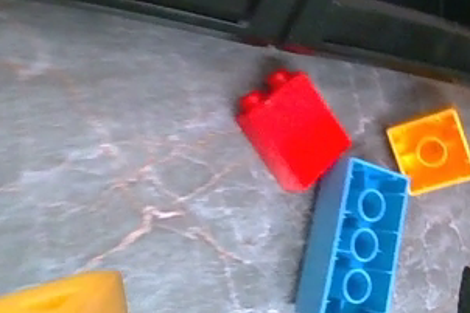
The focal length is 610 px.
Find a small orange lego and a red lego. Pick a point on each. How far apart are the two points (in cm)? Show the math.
Small orange lego: pixel (431, 150), depth ≈ 27.6 cm
Red lego: pixel (293, 130), depth ≈ 24.4 cm
Offset in the image plane ≈ 6.4 cm
Depth offset = 27.6 − 24.4 = 3.2 cm
Distance = √(offset in the image plane² + depth offset²) = √(6.4² + 3.2²) = 7.2 cm
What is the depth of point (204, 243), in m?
0.234
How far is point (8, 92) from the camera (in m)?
0.209
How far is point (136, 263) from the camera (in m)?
0.220
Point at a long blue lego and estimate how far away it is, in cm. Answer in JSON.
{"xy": [357, 242], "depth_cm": 25.1}
